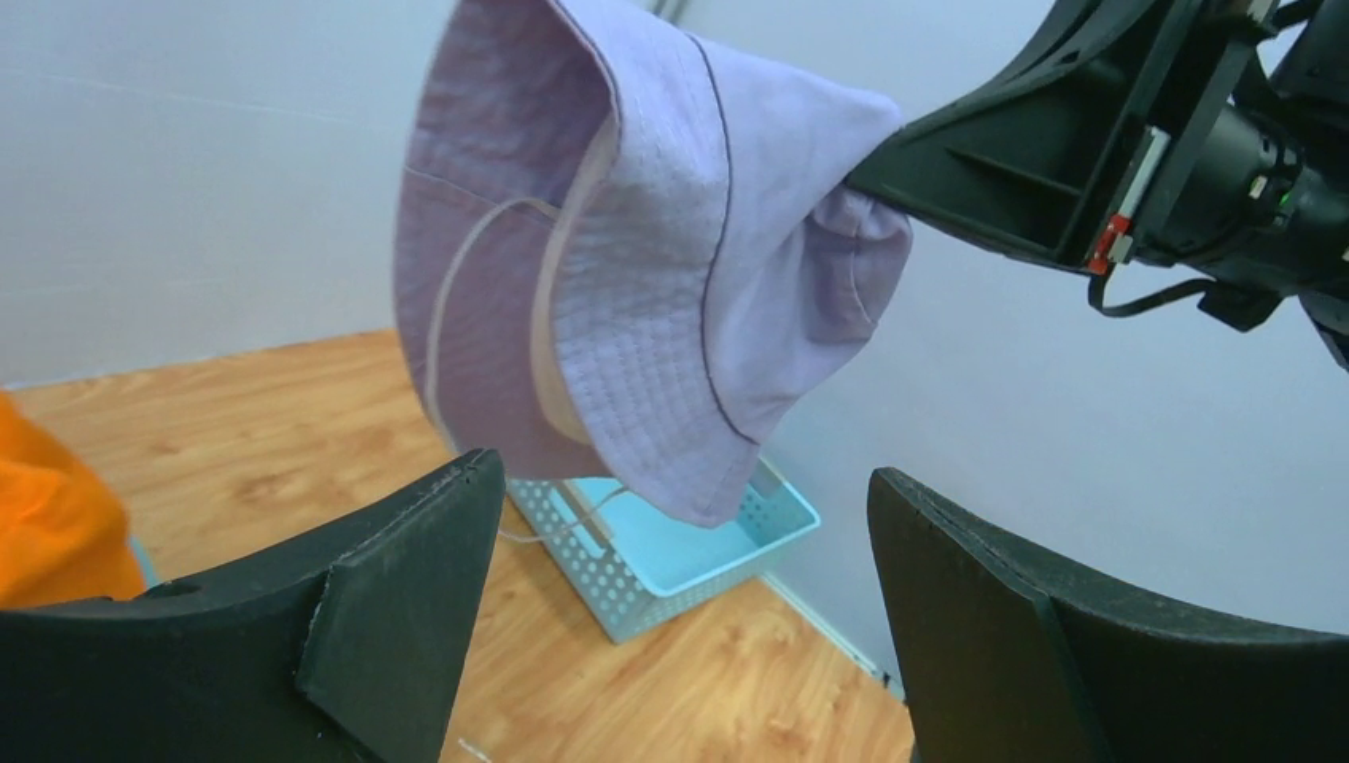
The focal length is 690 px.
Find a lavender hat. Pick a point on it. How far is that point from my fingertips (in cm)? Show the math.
Where the fingertips would meet: pixel (683, 474), depth ≈ 14.9 cm
Lavender hat: pixel (648, 269), depth ≈ 19.6 cm
Ahead = object depth - fingertip depth = 19.6 - 14.9 = 4.7 cm
Right of the fingertips ≈ -1.0 cm
Down from the fingertips ≈ -5.2 cm
Straight-line distance = √(ahead² + right² + down²) = √(4.7² + (-1.0)² + (-5.2)²) = 7.1 cm
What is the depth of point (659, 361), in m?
0.225
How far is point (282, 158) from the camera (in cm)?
53.0
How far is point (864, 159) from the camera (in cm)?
23.2
